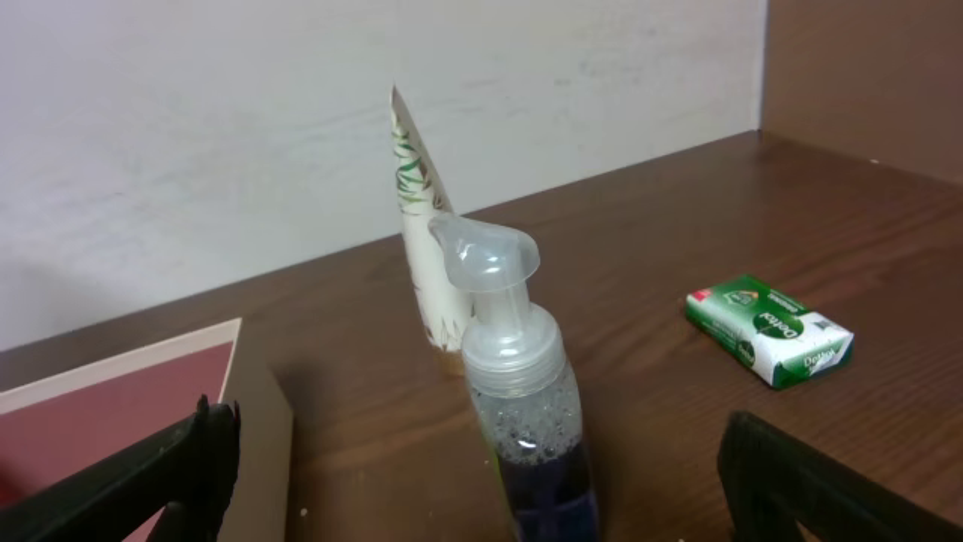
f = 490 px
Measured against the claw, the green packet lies right.
